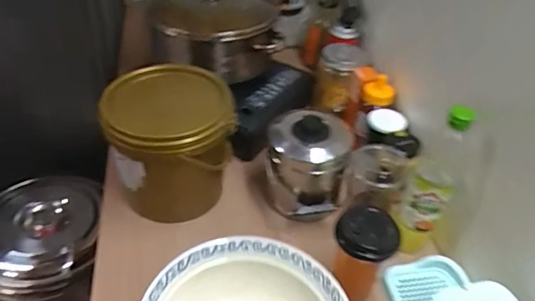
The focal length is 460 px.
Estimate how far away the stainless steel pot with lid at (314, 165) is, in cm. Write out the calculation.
Endpoints: (309, 109), (309, 221)
Physical size ≈ 18.7 cm
Apparent size = 221 − 109 = 112 px
Distance = focal length × physical size / apparent size = 460 × 18.7 / 112 = 76.8 cm
